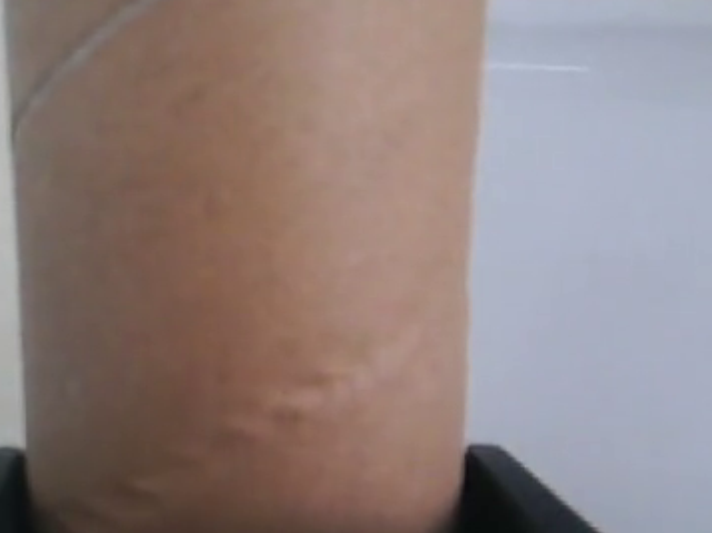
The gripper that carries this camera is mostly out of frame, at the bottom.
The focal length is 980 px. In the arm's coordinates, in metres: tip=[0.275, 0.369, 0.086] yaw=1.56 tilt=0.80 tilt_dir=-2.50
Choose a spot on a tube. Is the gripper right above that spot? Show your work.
Tube: at (250, 220)
Where the gripper would land: (242, 521)
Error right in the picture ≈ 0.024 m
Error up in the picture ≈ 0.024 m
Picture right, in the arm's axes = (cos(yaw), sin(yaw)) = (cos(1.56), sin(1.56)) = (0.011, 1.000)
Picture up, in the arm's axes = (-sin(yaw), cos(yaw)) = (-1.000, 0.011)
Move = error right × picture right + error up × picture up = 0.024 × (0.011, 1.000) + 0.024 × (-1.000, 0.011) = (-0.024, 0.024) m
Target = tip + move = (0.275, 0.369) + (-0.024, 0.024) = (0.251, 0.393) m
Length of the move = √((-0.024)² + 0.024²) = 0.034 m
Lined up (within 0.02 m)? 0.034 ≥ 0.02, so no
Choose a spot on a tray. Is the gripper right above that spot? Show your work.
Tray: at (669, 320)
Where the gripper would land: (242, 521)
Error right in the picture ≈ 0.040 m
Error up in the picture ≈ 0.036 m
Picture right, in the arm's axes = (cos(yaw), sin(yaw)) = (cos(1.56), sin(1.56)) = (0.011, 1.000)
Picture up, in the arm's axes = (-sin(yaw), cos(yaw)) = (-1.000, 0.011)
Move = error right × picture right + error up × picture up = 0.040 × (0.011, 1.000) + 0.036 × (-1.000, 0.011) = (-0.036, 0.040) m
Target = tip + move = (0.275, 0.369) + (-0.036, 0.040) = (0.239, 0.409) m
Length of the move = √((-0.036)² + 0.040²) = 0.054 m
Lined up (within 0.02 m)? 0.054 ≥ 0.02, so no
